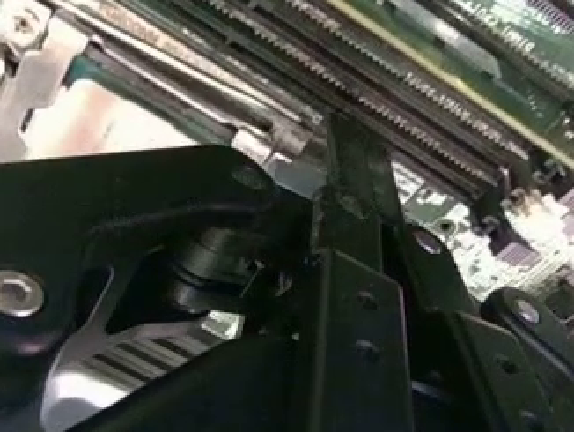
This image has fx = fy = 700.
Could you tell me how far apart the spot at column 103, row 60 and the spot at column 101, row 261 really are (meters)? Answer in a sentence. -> The segment joining the spot at column 103, row 60 and the spot at column 101, row 261 has a length of 0.083 meters.
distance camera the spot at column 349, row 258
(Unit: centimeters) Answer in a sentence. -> In this image, the depth of the spot at column 349, row 258 is roughly 10.3 centimeters.
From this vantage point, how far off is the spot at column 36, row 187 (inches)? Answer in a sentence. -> Relative to the camera, the spot at column 36, row 187 sits at a depth of 3.6 inches.
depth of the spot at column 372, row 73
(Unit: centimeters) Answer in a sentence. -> The z-distance from the camera to the spot at column 372, row 73 is 15.6 centimeters.
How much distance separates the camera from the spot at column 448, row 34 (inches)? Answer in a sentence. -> Measured from the camera, the spot at column 448, row 34 is 5.9 inches away.
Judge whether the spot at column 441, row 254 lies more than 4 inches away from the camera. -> yes
